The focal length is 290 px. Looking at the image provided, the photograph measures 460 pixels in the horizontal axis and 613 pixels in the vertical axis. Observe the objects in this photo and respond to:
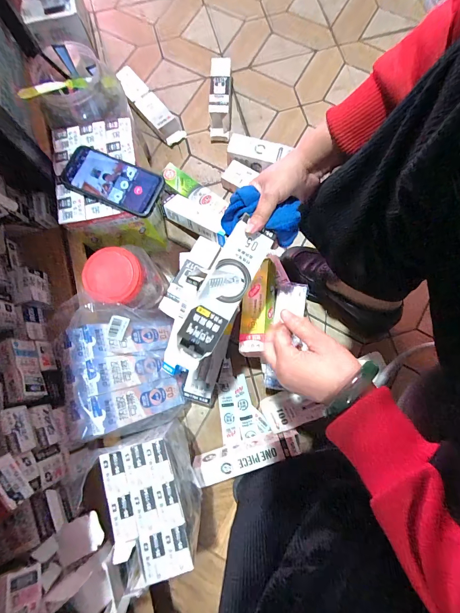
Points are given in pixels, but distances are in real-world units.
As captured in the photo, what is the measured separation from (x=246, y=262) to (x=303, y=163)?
0.14 meters

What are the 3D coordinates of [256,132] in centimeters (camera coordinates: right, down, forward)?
(6.8, -43.2, 72.7)

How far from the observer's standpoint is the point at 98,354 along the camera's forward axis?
453 mm

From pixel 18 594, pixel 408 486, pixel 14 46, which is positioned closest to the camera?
pixel 408 486

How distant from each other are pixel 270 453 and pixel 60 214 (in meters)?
0.54

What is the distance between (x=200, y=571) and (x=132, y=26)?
1247mm

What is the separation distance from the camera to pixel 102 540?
35.7 centimetres

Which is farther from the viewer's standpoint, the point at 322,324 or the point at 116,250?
the point at 322,324

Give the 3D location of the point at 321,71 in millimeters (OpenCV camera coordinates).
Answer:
(228, -585, 727)

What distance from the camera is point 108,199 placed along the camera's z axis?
1.568 ft

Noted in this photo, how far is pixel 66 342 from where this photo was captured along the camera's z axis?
0.45m

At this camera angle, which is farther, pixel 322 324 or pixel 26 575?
pixel 322 324

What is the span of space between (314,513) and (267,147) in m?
0.68

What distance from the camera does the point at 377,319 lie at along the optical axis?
0.59 meters

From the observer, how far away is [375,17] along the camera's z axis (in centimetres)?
75.2

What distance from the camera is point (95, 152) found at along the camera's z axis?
48.8 centimetres

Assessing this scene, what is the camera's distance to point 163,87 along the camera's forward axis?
2.395ft

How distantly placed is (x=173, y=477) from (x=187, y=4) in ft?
3.67

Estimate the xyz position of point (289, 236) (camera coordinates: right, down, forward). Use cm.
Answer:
(8.4, -9.9, 41.2)

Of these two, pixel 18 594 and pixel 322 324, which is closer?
pixel 18 594

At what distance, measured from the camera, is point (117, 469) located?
0.39 meters

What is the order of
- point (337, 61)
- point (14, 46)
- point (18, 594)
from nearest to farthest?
point (18, 594), point (14, 46), point (337, 61)

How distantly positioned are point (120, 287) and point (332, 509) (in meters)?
0.46
